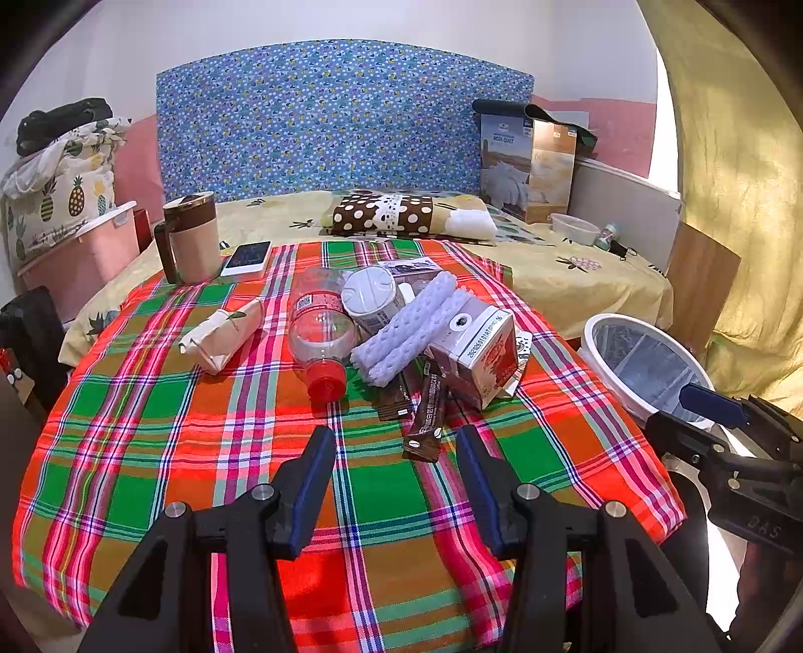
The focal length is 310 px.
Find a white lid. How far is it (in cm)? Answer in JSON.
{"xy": [369, 289], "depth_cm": 24.4}
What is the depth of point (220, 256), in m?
0.424
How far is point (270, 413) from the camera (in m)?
0.224
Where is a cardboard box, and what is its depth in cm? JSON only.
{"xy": [475, 350], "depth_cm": 18.9}
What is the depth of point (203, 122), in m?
0.902
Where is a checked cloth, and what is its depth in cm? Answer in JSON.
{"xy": [397, 567], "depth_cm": 13.8}
